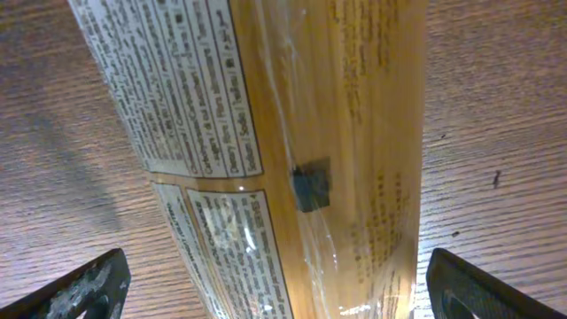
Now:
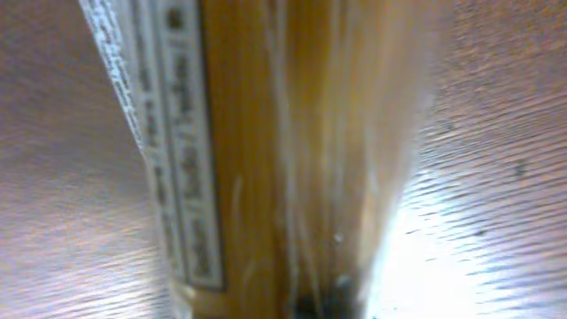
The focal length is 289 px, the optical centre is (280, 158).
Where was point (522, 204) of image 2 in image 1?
[494, 210]
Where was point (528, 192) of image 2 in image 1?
[500, 200]
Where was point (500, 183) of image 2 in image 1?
[478, 190]
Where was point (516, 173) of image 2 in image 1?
[493, 182]
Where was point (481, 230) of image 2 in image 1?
[456, 231]
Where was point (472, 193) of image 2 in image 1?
[453, 197]
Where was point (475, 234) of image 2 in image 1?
[450, 234]
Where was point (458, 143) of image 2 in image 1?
[448, 151]
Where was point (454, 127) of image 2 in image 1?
[446, 136]
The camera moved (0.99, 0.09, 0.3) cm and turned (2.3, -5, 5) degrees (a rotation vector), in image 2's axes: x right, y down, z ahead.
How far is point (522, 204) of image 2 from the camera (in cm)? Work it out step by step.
Same point in image 1: (494, 210)
Lens distortion: small
With the camera's turn undone = (494, 210) rotated by (-2.3, 5, -5) degrees = (542, 205)
Parallax in x = 542 - 522 = 20 px
Pixels from centre = 542 - 280 = 262 px
Depth = (focal length * move right - pixels from centre * move ahead) / parallax = (289 * 0.99 - 262 * 0.3) / 20 = (286.11 - 78.6) / 20 = 207.51 / 20 = 10.4 cm
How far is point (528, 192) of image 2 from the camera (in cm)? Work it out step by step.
Same point in image 1: (500, 200)
Lens distortion: small
With the camera's turn undone = (500, 200) rotated by (-2.3, 5, -5) degrees = (548, 193)
Parallax in x = 548 - 528 = 20 px
Pixels from centre = 548 - 280 = 268 px
Depth = (focal length * move right - pixels from centre * move ahead) / parallax = (289 * 0.99 - 268 * 0.3) / 20 = (286.11 - 80.4) / 20 = 205.71 / 20 = 10.3 cm
